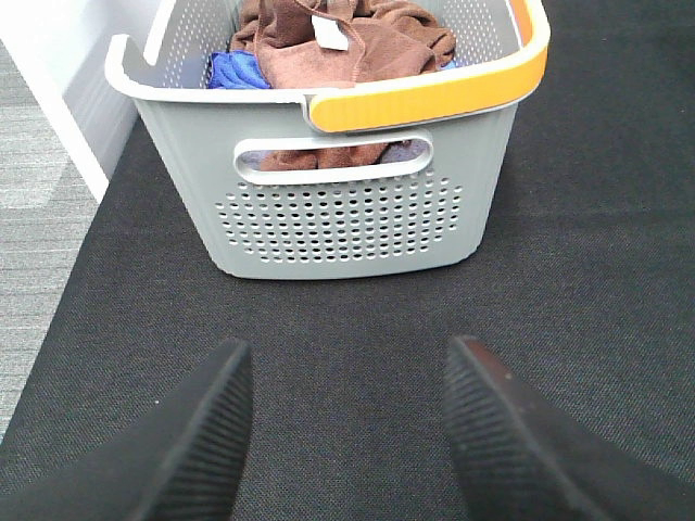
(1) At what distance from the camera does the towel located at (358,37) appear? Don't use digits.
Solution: forty-eight centimetres
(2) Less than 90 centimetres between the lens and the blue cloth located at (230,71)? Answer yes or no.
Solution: yes
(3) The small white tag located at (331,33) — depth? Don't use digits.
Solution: forty-seven centimetres
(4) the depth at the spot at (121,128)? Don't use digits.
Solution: sixty-six centimetres
